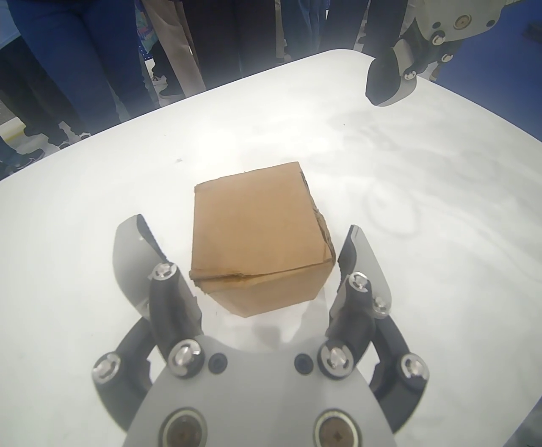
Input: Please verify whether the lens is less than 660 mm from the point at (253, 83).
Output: yep
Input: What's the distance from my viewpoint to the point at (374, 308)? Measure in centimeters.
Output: 7.9 cm
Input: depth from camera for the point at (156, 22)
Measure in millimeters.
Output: 1006 mm
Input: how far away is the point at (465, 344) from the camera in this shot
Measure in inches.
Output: 5.7 in
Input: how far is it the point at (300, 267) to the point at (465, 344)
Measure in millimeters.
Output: 161 mm
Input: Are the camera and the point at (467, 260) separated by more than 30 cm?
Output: nope
